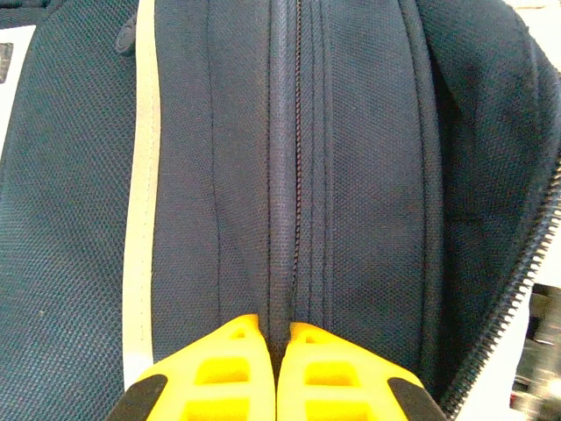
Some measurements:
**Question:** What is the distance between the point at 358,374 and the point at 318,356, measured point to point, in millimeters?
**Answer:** approx. 9 mm

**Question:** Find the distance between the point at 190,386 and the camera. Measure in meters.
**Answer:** approx. 0.060 m

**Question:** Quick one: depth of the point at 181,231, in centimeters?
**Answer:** approx. 11.5 cm

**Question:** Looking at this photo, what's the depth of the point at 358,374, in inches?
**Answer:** approx. 2.6 in

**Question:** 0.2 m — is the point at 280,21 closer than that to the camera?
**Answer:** yes

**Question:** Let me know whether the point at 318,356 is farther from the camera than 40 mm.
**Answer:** yes

